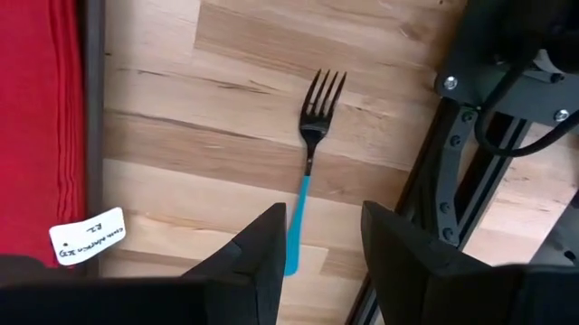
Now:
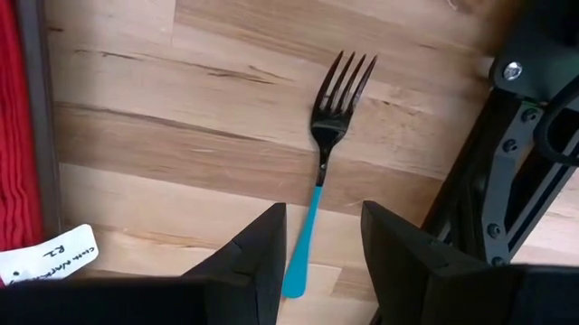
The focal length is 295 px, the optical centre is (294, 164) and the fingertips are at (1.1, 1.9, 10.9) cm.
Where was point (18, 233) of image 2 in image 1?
[68, 211]
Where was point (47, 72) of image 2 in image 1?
[101, 85]
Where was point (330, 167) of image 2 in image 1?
[315, 161]
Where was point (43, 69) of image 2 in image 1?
[99, 83]
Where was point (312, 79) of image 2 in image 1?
[299, 90]
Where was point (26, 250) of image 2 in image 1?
[73, 225]
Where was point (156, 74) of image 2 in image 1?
[178, 87]
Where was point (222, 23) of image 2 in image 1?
[230, 48]
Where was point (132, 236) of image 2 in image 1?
[152, 220]
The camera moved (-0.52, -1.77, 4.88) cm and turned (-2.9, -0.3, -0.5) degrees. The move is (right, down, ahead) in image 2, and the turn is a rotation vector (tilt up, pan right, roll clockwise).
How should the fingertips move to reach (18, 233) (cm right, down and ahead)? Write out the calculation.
Same point in image 1: (68, 211)
Lens distortion: small
Without the rotation = (68, 211) rotated by (2.9, 0.3, 0.5) degrees = (72, 194)
Shift in x = 72 - 18 = 54 px
Pixels from centre = 72 - 294 = -222 px
Depth = (focal length · move right - pixels from centre · move ahead) / shift = (295 · (-0.52) - (-222) · 4.88) / 54 = (-153.4 - (-1083.36)) / 54 = 929.96 / 54 = 17.2 cm
Right of the camera ≈ -16.3 cm
Down from the camera ≈ 4.1 cm
Offset = (right, down, depth) - fingertips = (-16.3, 4.1, 17.2) - (1.1, 1.9, 10.9) = (-17.4, 2.2, 6.3) cm
Would the fingertips close on that exact spot? no
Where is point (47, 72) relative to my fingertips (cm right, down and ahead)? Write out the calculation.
Same point in image 1: (101, 85)
Lens distortion: small
Without the rotation = (101, 85) rotated by (2.9, 0.3, 0.5) degrees = (101, 67)
Shift in x = 101 - 47 = 54 px
Pixels from centre = 101 - 294 = -193 px
Depth = (focal length · move right - pixels from centre · move ahead) / shift = (295 · (-0.52) - (-193) · 4.88) / 54 = (-153.4 - (-941.84)) / 54 = 788.44 / 54 = 14.6 cm
Right of the camera ≈ -12.4 cm
Down from the camera ≈ -4.6 cm
Offset = (right, down, depth) - fingertips = (-12.4, -4.6, 14.6) - (1.1, 1.9, 10.9) = (-13.5, -6.5, 3.7) cm
Would the fingertips close on that exact spot? no
